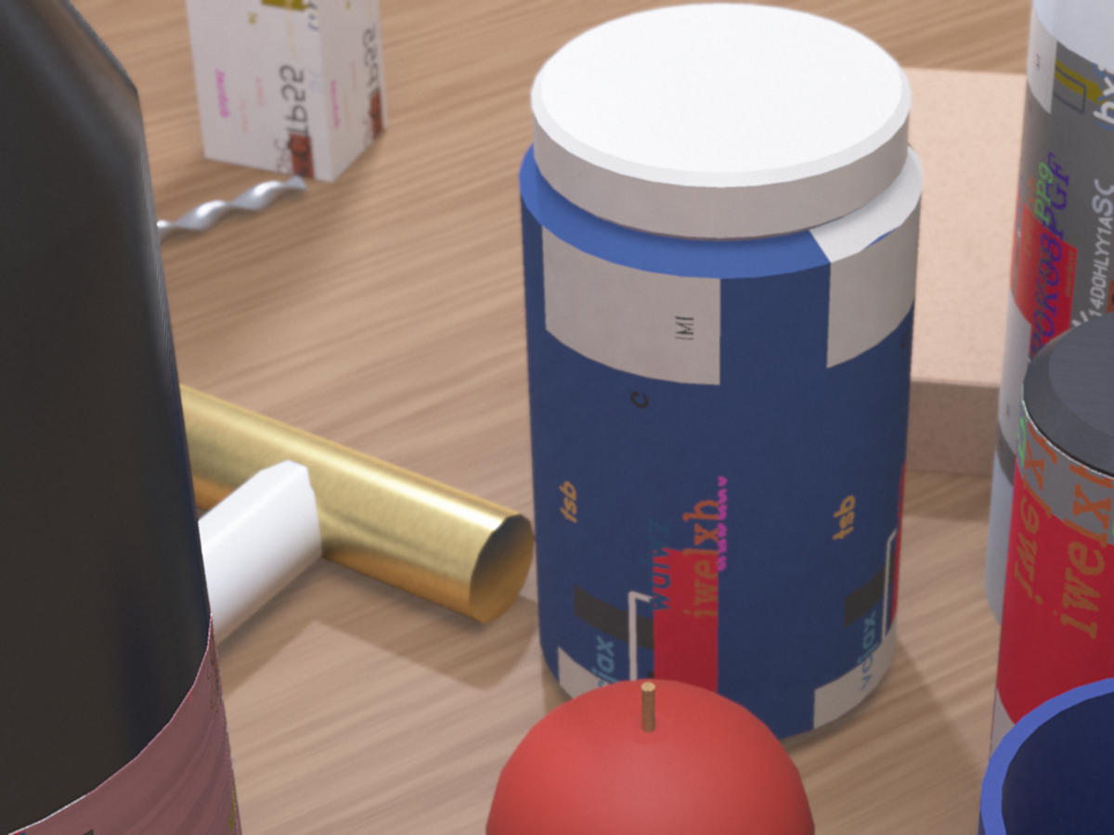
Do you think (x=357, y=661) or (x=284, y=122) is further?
(x=284, y=122)

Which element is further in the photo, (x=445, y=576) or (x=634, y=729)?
(x=445, y=576)

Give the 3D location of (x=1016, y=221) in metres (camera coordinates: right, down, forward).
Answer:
(0.097, -0.042, 0.542)

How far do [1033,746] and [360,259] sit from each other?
0.370 meters

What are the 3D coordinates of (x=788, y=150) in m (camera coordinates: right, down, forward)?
(0.044, -0.050, 0.481)

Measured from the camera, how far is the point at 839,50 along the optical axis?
0.514 m

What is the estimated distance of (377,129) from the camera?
0.789 metres

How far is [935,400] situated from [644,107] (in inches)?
6.27

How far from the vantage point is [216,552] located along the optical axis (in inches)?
22.87

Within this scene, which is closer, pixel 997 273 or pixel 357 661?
pixel 357 661

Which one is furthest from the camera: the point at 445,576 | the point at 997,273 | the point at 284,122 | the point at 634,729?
the point at 284,122

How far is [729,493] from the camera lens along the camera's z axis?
1.678ft

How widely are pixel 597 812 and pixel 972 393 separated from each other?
0.198 metres

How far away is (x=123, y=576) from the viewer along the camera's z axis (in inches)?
12.53

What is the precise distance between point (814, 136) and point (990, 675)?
15.1 cm

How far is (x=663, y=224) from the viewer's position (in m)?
0.482

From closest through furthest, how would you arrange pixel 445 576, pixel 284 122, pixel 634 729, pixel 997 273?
pixel 634 729
pixel 445 576
pixel 997 273
pixel 284 122

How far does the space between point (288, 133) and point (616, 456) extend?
0.281 meters

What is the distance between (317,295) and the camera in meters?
0.716

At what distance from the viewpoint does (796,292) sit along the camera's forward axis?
19.16 inches

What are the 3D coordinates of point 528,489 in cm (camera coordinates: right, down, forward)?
(-0.7, 1.8, 63.8)

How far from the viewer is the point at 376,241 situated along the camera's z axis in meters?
0.739

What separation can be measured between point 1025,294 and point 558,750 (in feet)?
0.478
